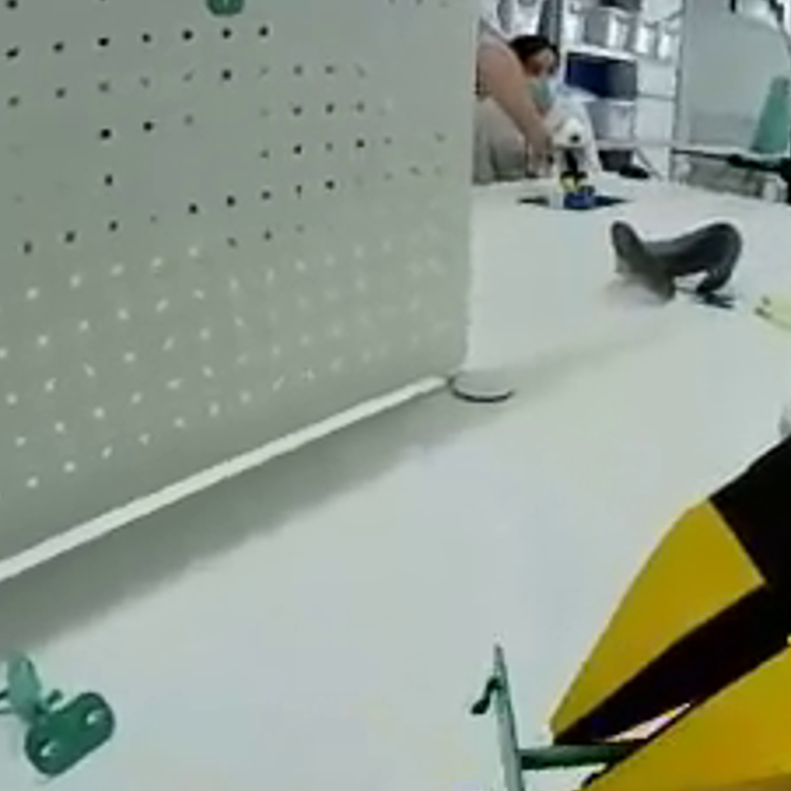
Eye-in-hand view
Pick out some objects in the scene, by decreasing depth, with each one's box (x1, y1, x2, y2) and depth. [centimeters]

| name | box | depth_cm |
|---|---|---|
| white storage bin | [630, 98, 676, 144] | 437.1 |
| white storage bin | [588, 98, 637, 144] | 417.2 |
| white storage bin | [581, 7, 634, 52] | 361.3 |
| dark gray object | [609, 220, 742, 298] | 90.7 |

